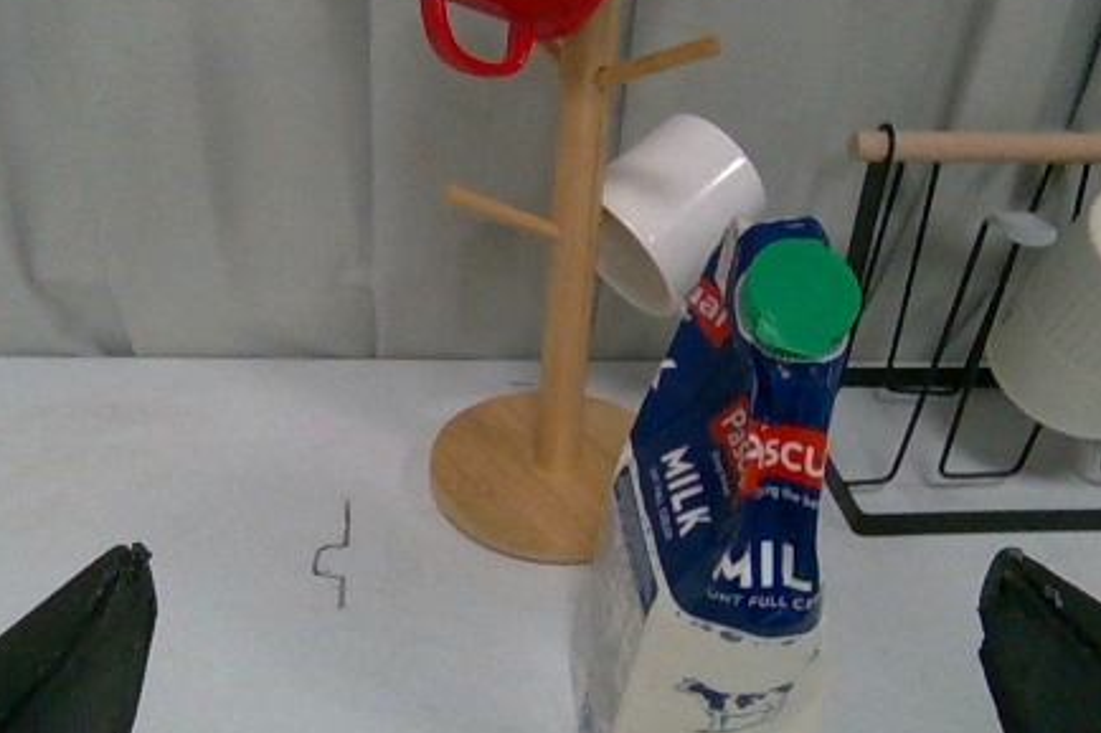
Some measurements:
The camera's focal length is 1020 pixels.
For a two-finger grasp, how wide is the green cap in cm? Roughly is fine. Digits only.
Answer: 3
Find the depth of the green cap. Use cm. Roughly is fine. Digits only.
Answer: 26
